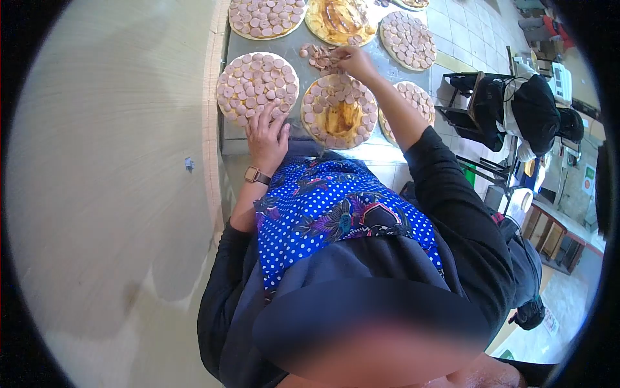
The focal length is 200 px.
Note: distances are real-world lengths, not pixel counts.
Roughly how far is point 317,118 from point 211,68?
1.034 ft

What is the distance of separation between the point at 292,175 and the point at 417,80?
0.484 metres

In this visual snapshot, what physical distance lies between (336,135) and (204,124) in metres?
0.349

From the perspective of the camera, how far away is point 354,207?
0.759 feet

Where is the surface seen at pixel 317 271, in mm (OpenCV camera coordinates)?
(9, 88, 206)

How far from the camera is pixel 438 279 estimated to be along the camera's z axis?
0.433 ft

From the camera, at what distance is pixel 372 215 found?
218 millimetres

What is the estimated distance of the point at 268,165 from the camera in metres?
0.411

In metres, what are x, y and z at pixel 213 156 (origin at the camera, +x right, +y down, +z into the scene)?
(-0.259, -0.095, 0.487)

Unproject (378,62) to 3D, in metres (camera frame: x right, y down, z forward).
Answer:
(0.197, -0.366, 0.451)

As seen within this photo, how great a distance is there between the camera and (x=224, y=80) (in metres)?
0.405

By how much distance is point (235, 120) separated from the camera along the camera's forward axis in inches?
17.71

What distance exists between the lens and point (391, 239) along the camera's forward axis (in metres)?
0.194

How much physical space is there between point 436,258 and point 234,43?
60.7cm

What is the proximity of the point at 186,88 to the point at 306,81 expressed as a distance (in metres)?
0.297

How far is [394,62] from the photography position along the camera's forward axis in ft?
1.479

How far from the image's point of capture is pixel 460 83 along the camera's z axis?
1.186m

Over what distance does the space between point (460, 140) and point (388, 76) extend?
1.509m
